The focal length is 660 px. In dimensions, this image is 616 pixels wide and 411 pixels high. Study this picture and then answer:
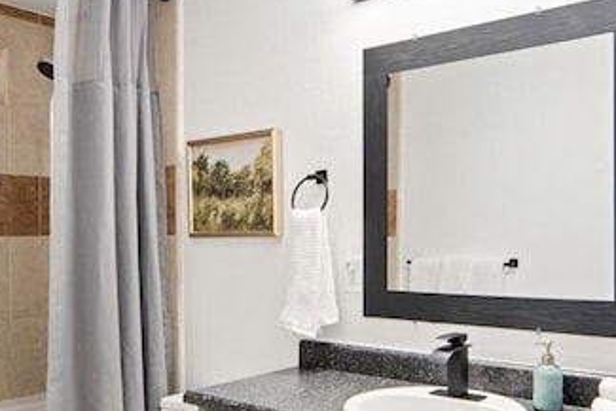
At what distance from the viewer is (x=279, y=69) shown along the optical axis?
2.52m

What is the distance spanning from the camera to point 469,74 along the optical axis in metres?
2.04

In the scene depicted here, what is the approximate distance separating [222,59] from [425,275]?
48.9 inches

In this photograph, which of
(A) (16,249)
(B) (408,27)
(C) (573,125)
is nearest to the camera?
(C) (573,125)

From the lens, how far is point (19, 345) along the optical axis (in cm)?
328

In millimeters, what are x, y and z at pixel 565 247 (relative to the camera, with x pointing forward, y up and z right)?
(1834, -118, 719)

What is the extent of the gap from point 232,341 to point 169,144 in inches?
35.7

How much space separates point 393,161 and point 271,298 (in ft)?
2.40

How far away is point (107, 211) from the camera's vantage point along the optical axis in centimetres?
254

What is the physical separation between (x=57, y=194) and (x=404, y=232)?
50.2 inches

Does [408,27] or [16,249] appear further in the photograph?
[16,249]

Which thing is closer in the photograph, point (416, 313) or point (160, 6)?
point (416, 313)

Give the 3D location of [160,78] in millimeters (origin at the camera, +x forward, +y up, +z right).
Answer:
(2954, 550, -644)

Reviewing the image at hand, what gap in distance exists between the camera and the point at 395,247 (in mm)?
2180

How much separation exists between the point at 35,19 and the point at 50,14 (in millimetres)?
79

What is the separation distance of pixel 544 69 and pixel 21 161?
2.56 m

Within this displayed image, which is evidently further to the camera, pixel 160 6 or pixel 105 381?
pixel 160 6

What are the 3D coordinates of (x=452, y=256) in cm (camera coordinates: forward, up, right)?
(206, -16, 45)

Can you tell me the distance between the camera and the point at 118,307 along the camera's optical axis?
2.59 metres

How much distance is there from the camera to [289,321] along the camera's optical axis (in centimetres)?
231

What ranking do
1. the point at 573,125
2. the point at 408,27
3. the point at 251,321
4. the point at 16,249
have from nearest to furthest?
the point at 573,125, the point at 408,27, the point at 251,321, the point at 16,249

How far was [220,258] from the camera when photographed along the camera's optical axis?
270 cm

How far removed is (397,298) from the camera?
2172mm
